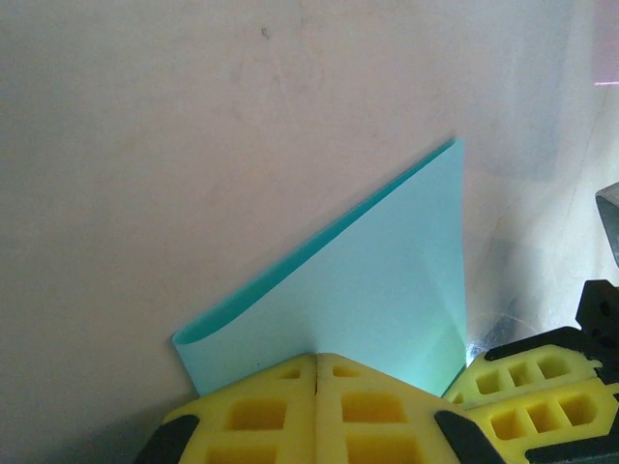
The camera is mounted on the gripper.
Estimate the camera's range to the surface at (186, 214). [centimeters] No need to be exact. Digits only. 6
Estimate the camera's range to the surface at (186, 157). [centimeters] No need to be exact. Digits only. 6
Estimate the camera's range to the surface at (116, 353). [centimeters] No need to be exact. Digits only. 6
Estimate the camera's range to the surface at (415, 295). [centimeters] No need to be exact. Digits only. 12
